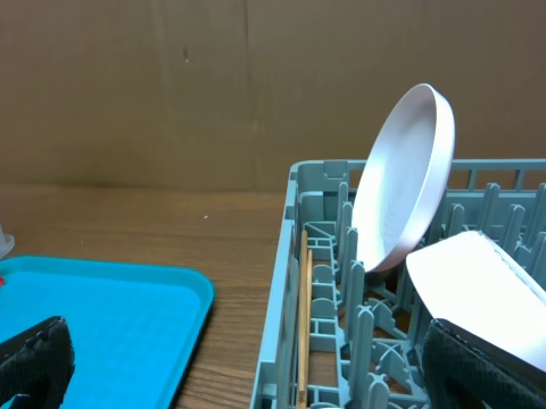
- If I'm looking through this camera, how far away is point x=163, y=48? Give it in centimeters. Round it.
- Approximately 56 cm.
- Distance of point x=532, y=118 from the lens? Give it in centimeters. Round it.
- Approximately 54 cm.
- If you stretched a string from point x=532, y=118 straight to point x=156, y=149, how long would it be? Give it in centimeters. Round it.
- Approximately 58 cm.
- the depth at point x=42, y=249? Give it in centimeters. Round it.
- Approximately 49 cm.
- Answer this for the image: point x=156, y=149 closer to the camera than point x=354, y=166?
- No.
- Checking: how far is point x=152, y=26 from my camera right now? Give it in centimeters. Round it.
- Approximately 55 cm.
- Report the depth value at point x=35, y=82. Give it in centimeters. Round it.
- Approximately 63 cm.
